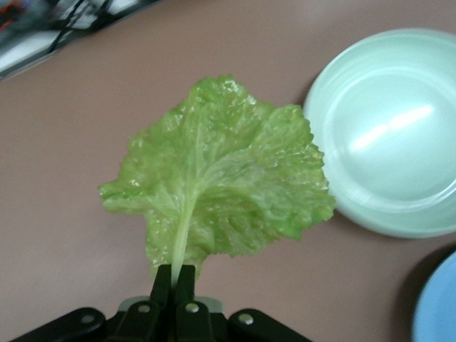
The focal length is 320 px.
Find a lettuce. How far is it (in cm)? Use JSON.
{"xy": [223, 178], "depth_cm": 16.2}
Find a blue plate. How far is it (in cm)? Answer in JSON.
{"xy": [437, 318], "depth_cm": 29.3}
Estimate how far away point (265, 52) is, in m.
0.36
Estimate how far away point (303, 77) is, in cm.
34.9
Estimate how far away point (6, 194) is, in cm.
37.0
